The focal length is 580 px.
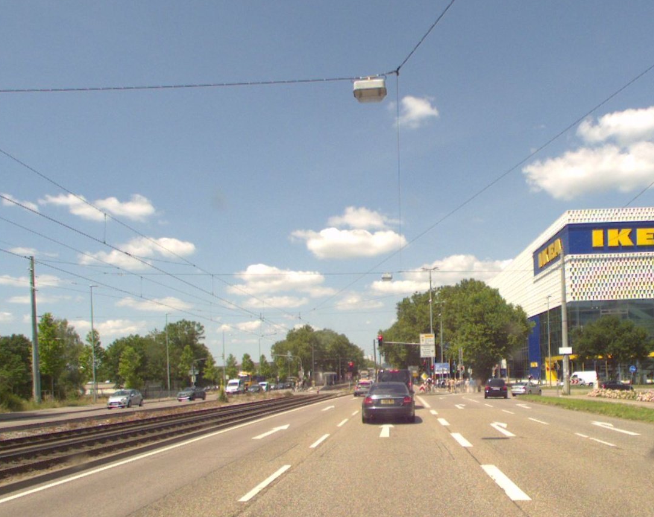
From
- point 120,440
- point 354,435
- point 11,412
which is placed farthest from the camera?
point 11,412

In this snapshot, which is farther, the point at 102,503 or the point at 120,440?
the point at 120,440

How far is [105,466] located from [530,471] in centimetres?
770

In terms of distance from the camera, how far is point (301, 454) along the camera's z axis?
11490 millimetres

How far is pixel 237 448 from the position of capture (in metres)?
13.0

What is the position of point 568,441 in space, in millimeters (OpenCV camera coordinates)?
(5690, 4171, 12659)

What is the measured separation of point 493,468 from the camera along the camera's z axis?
904cm

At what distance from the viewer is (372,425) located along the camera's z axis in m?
18.5

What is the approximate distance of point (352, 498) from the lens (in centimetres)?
696

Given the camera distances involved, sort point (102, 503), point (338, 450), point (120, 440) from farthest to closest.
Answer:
point (120, 440) → point (338, 450) → point (102, 503)

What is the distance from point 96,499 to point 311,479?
117 inches

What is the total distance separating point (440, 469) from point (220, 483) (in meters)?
3.56

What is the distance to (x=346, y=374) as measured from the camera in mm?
66069

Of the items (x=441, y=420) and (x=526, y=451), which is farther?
(x=441, y=420)

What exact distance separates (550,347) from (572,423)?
61763 millimetres

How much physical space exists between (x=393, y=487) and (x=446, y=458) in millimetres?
3058

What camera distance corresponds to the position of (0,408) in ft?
139

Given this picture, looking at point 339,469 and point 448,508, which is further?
point 339,469

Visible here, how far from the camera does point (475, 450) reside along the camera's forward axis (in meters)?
11.4

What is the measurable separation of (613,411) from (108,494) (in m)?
19.6

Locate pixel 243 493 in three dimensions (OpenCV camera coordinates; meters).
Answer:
(-1.10, 3.09, 7.54)

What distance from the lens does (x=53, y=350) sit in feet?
176

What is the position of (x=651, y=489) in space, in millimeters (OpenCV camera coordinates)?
(4325, 2967, 6943)
